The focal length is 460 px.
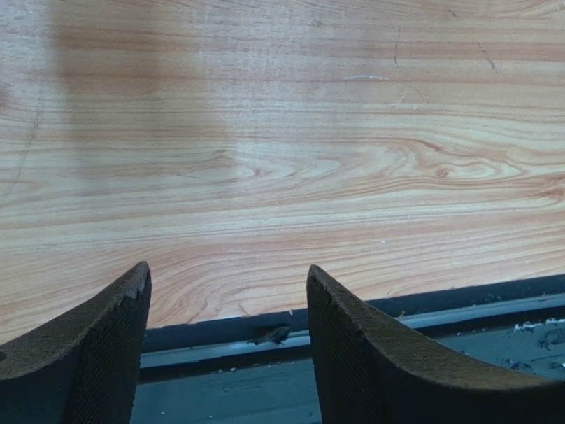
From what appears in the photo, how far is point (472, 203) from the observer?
0.231 meters

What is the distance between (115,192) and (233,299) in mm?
80

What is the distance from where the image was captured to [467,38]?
18.1 cm

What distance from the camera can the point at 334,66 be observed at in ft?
0.555

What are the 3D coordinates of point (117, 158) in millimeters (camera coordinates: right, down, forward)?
(-60, -20, 161)

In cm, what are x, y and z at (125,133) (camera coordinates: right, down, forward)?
(-5.6, -2.8, 15.7)

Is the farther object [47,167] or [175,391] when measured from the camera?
[175,391]

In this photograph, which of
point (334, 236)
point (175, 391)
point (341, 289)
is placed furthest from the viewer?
point (175, 391)

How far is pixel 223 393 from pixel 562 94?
22.1 cm

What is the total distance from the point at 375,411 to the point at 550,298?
0.896 ft

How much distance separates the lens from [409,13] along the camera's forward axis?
0.550 feet

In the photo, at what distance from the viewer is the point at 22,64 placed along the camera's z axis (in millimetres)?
134

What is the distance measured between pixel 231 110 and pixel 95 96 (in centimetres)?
4.8

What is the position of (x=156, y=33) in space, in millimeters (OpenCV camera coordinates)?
(-41, -57, 143)

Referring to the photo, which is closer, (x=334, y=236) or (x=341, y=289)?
(x=341, y=289)

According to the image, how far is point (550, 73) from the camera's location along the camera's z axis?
0.203 metres

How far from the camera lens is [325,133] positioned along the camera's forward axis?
0.600 feet

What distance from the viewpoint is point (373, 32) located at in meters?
0.167

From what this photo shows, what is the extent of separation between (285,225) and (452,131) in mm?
81

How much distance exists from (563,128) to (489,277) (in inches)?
3.48

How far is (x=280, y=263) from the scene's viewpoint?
213 millimetres

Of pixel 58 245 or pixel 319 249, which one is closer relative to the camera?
pixel 58 245

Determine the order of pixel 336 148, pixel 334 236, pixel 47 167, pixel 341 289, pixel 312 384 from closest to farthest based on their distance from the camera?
1. pixel 341 289
2. pixel 47 167
3. pixel 336 148
4. pixel 334 236
5. pixel 312 384
